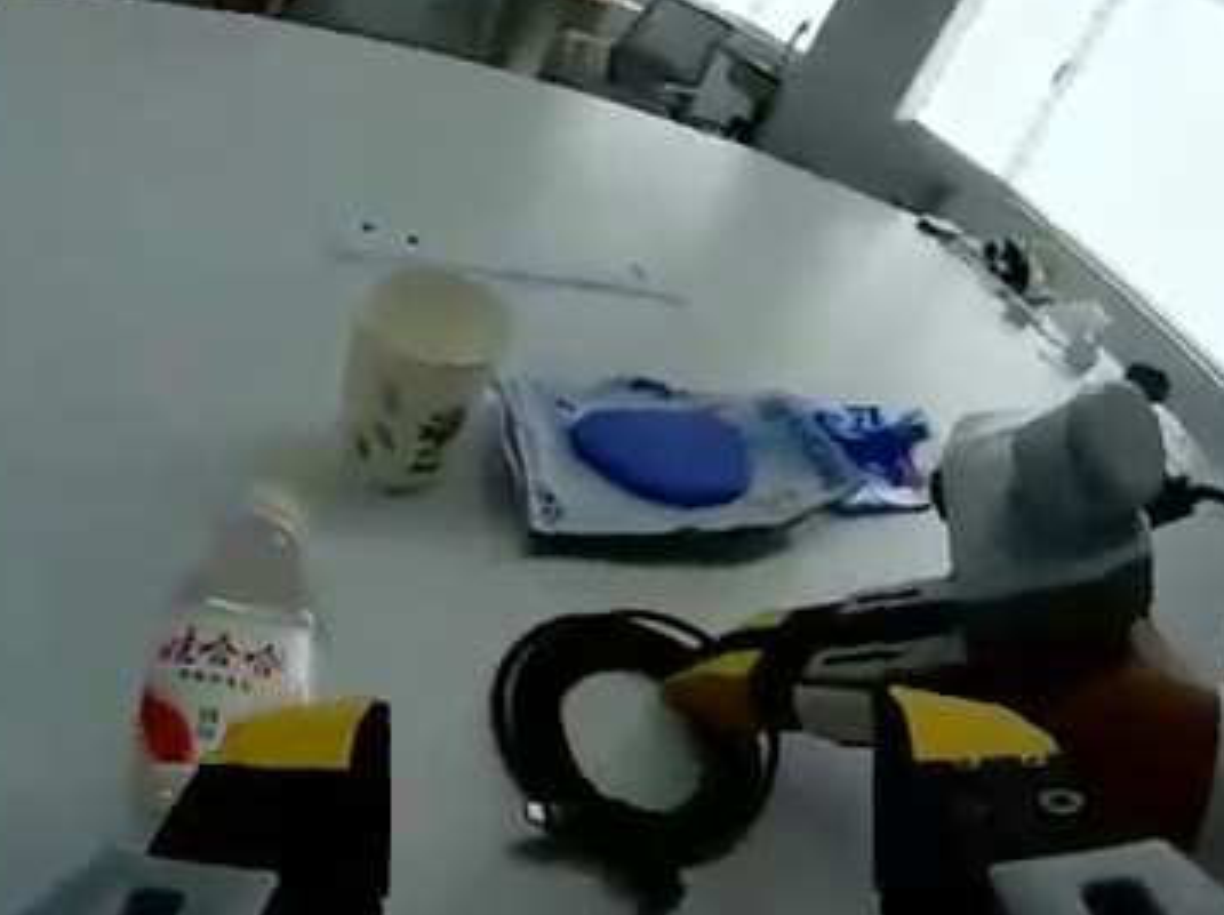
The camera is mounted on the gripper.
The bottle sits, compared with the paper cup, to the left in the photo.
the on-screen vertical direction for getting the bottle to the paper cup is up
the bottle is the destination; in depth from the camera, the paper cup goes closer
